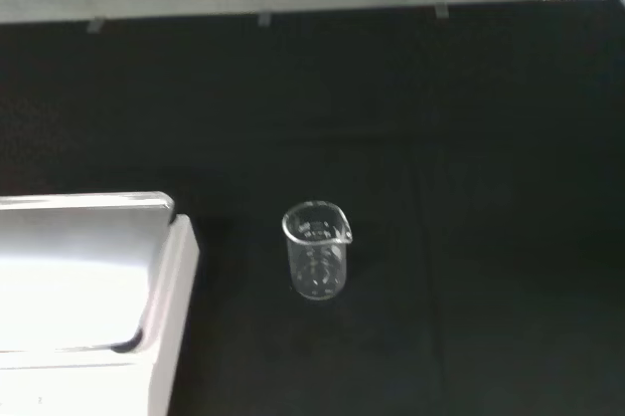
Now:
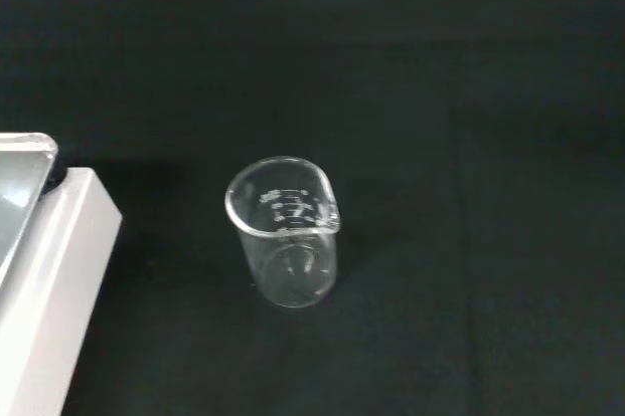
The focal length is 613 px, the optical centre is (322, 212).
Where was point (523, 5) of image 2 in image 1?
[455, 111]
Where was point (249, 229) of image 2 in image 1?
[296, 240]
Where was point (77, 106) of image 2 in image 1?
[155, 180]
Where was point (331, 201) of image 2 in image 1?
[347, 223]
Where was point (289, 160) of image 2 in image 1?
[317, 203]
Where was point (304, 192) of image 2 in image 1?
[326, 224]
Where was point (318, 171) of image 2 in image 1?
[337, 208]
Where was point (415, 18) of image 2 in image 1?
[383, 120]
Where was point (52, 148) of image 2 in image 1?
[169, 201]
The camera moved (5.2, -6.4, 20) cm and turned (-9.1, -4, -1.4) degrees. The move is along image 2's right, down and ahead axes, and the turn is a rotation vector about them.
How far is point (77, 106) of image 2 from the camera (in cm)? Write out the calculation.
Match in image 1: (155, 180)
Lens distortion: small
Corrected for the turn = (155, 180) rotated by (9.1, 4, 1.4) degrees = (199, 78)
Disparity in x = 199 - 77 = 122 px
Pixels from centre = 199 - 322 = -123 px
Depth = (focal length * move right - pixels from centre * move ahead) / disparity = (613 * 5.2 - (-123) * 20) / 122 = (3187.6 - (-2460)) / 122 = 5647.6 / 122 = 46.3 cm
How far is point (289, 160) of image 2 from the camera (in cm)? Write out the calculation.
Match in image 1: (317, 203)
Lens distortion: small
Corrected for the turn = (317, 203) rotated by (9.1, 4, 1.4) degrees = (362, 105)
Disparity in x = 362 - 289 = 73 px
Pixels from centre = 362 - 322 = 40 px
Depth = (focal length * move right - pixels from centre * move ahead) / disparity = (613 * 5.2 - 40 * 20) / 73 = (3187.6 - 800) / 73 = 2387.6 / 73 = 32.7 cm
